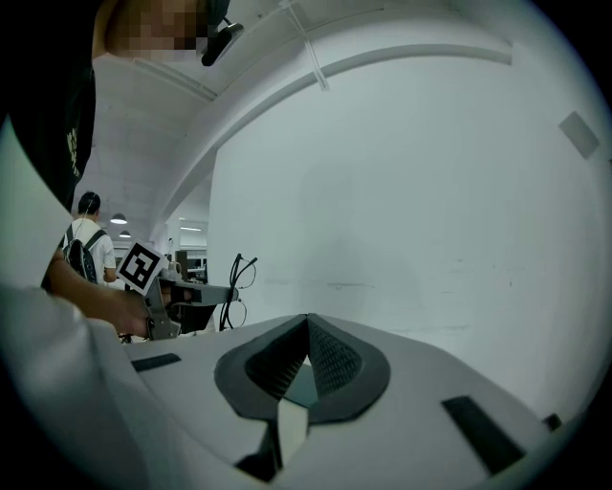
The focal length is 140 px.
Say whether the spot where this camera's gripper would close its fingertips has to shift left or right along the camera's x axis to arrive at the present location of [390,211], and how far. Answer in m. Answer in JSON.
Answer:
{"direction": "right", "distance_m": 0.270}

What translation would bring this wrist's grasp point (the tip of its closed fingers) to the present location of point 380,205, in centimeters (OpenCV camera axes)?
(24.3, -18.0, 32.7)

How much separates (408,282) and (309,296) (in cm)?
35.5

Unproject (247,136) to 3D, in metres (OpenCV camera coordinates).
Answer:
(-0.426, -0.760, 0.837)

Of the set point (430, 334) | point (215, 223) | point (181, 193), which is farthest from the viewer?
point (181, 193)

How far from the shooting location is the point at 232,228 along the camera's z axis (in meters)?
0.823

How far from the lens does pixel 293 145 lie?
24.55 inches

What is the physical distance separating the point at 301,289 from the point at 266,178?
0.573 metres

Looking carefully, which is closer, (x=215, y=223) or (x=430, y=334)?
(x=430, y=334)

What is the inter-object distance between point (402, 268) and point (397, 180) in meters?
0.283

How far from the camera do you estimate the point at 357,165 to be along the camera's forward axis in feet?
1.553

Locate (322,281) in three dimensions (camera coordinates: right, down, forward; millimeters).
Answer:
(56, 140, 523)

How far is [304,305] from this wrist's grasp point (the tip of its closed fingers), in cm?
49.0

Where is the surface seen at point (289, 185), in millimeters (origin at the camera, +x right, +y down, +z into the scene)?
(-83, -265, 620)

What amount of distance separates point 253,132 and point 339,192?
801mm

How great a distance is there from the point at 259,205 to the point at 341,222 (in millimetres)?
442

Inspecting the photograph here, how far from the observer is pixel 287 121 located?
0.657m

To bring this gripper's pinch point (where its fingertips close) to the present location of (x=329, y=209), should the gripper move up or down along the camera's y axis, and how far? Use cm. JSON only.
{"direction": "up", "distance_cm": 18.2}

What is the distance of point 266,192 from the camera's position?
0.689 meters

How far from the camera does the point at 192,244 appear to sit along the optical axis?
384.9cm

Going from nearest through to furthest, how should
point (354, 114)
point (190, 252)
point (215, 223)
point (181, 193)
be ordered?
1. point (354, 114)
2. point (215, 223)
3. point (181, 193)
4. point (190, 252)

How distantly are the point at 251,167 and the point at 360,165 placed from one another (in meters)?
0.637

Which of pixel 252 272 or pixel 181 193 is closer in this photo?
pixel 252 272

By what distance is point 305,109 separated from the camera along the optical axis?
60.2 cm

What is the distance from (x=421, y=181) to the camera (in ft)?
1.206

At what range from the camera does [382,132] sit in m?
0.425

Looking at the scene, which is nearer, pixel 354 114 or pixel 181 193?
pixel 354 114
